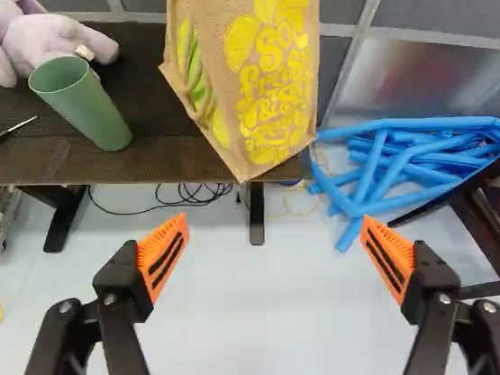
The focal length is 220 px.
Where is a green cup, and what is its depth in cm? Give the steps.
Location: (86, 109)
Edge pixels: (68, 121), (101, 84)
Size in pixels = √((101 − 68)² + (121 − 84)²) = 50 px
Actual size ≈ 8.5 cm
Depth = focal length × actual size / size in pixels = 220 × 8.5 / 50 = 37.4 cm
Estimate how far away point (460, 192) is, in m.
0.747
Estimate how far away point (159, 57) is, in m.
0.631
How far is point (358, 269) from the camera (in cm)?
98.7
